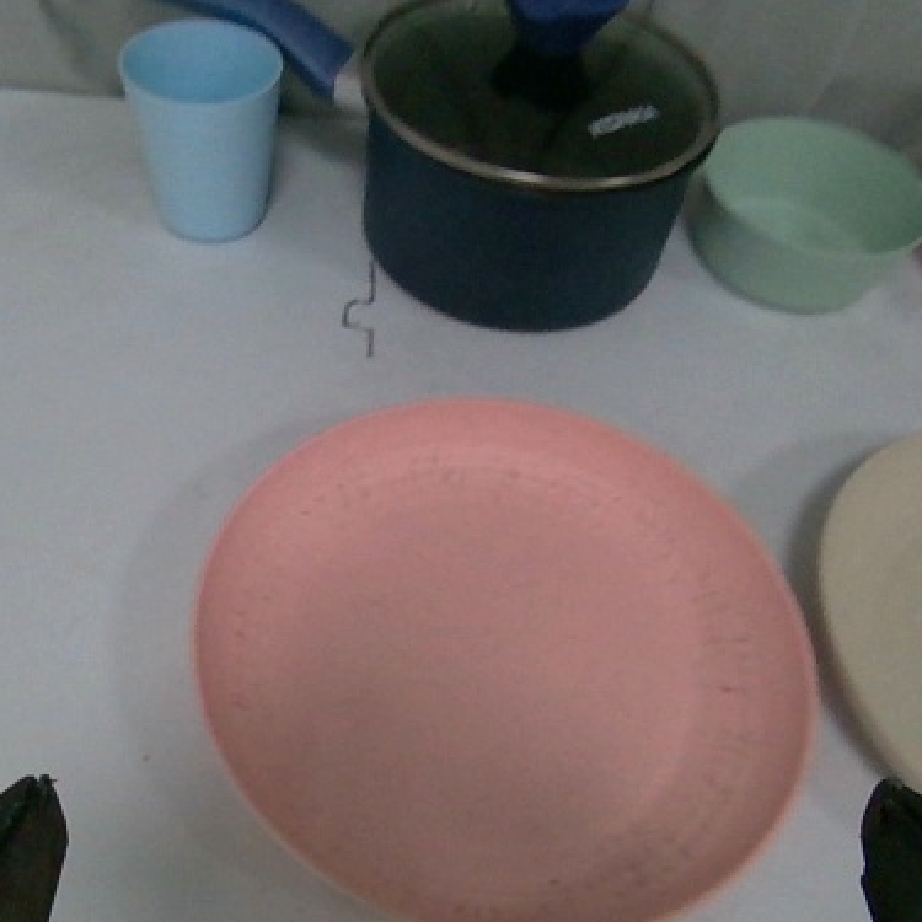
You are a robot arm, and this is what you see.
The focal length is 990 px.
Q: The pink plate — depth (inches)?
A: 15.0
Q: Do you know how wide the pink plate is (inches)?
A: 8.7
